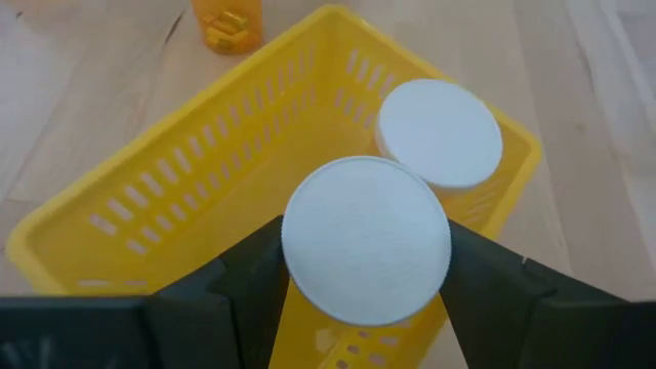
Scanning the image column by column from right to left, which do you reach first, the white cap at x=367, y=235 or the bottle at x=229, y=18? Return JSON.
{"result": "the white cap"}
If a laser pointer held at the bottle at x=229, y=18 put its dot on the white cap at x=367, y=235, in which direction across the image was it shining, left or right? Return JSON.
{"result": "right"}
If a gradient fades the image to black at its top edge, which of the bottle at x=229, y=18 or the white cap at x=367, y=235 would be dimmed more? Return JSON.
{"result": "the bottle"}
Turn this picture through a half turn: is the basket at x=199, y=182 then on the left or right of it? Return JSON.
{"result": "right"}
